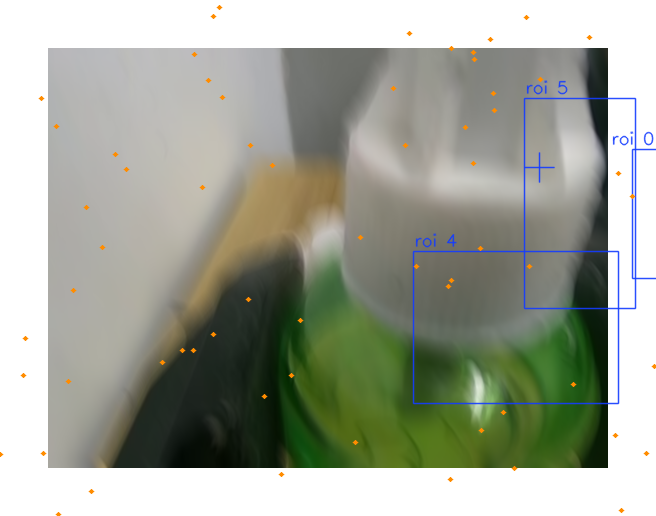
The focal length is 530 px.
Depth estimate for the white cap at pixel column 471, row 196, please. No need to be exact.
0.05 m.
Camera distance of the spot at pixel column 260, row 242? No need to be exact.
0.47 m.
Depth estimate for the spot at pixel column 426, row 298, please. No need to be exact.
0.06 m.
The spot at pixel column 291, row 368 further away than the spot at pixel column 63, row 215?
No.
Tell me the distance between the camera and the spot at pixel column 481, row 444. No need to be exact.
0.06 m.
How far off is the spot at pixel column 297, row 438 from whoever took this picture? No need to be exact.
0.07 m.
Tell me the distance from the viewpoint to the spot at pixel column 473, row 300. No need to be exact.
0.06 m.
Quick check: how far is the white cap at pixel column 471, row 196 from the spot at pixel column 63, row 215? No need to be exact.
0.30 m.
